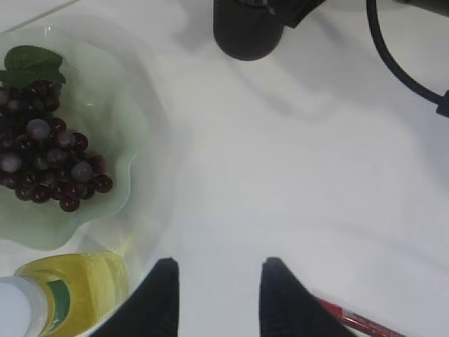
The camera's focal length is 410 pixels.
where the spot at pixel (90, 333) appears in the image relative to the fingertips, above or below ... below
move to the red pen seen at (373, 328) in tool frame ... right by 15.7 centimeters / down by 21.3 centimeters / forward by 22.9 centimeters
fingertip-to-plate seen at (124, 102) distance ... 32.6 centimeters
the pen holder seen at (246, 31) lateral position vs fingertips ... right by 3.0 centimeters
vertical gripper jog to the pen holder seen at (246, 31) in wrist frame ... up by 6.4 centimeters
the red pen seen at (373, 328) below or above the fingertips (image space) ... below
